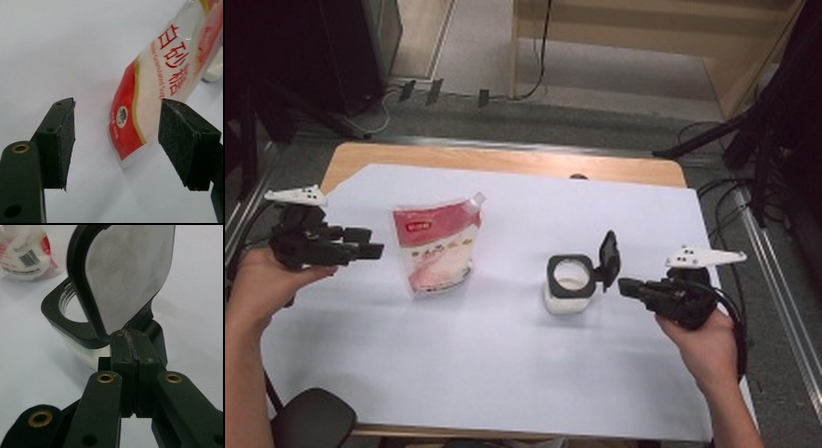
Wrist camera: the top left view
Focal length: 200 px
Q1. How far from point 67,119 is the pouch @ 161,79?
A1. They're about 11.6cm apart.

Q2. Straight-line distance, point 40,32 to point 198,85?
A2. I get 26.4cm.

Q3. Quick check: how far is point 84,73 from point 215,152?
A3. About 21.7cm apart.

Q4. How far away from the viewer does the pouch @ 161,79 sit?
A4. About 18.2cm.

Q5. From the camera, how far is point 40,32?
A5. 27.8cm or so.

Q6. Give me the direct distance from point 49,14 to point 23,73.
A6. approx 12.5cm

Q7. From where the camera is, is point 23,73 the more distant one compared to point 49,14? True or false?
A7. false

Q8. Tell me the distance from the camera to point 67,119.
A8. It's about 9.0cm away.

